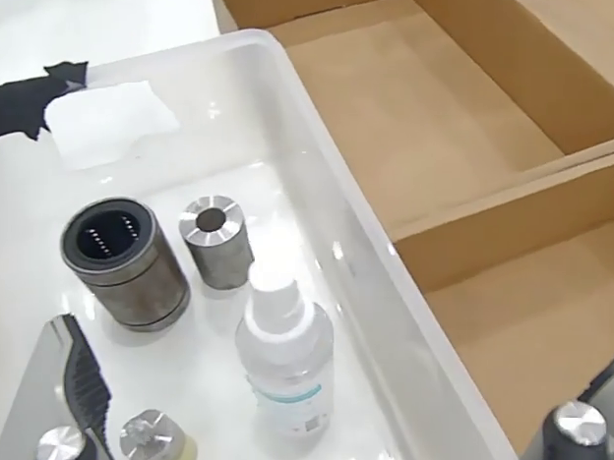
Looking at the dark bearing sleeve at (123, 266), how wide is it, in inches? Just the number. 1.9
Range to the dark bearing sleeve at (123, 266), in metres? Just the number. 0.241
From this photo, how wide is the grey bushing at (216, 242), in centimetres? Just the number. 3.5
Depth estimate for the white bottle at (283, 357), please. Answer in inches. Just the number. 6.8
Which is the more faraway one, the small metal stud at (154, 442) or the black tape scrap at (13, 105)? black tape scrap
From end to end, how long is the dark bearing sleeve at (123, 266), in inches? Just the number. 3.3
